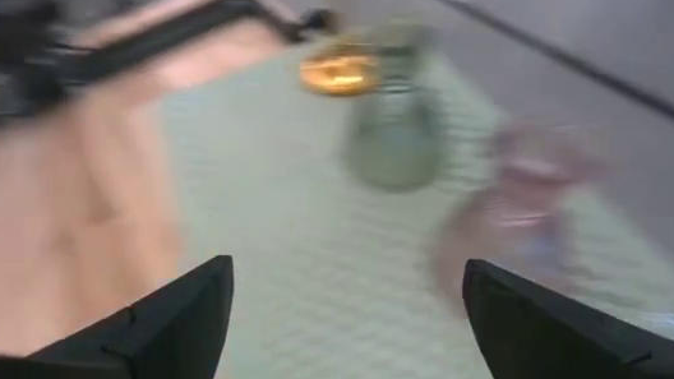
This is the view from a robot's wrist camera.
Q: What's the remaining forward stroke to the pinkish holder located at (526, 202)?
(A) 29.0 centimeters (B) 127.9 centimeters (C) 60.9 centimeters (D) 268.4 centimeters
A: A
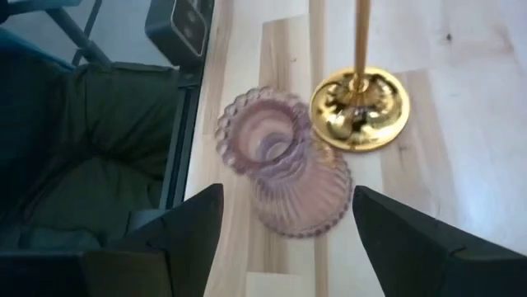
Q: What's the remaining forward stroke to the gold holder located at (360, 108)?
(A) 8.3 centimeters (B) 41.4 centimeters (C) 14.2 centimeters (D) 24.2 centimeters
A: A
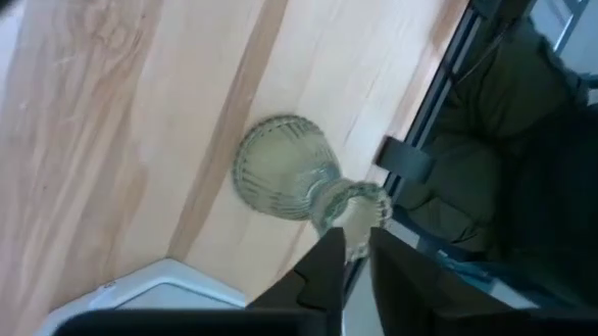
Q: What's the remaining forward stroke to the pale green holder located at (289, 183)?
(A) 8.2 centimeters (B) 15.5 centimeters
A: A
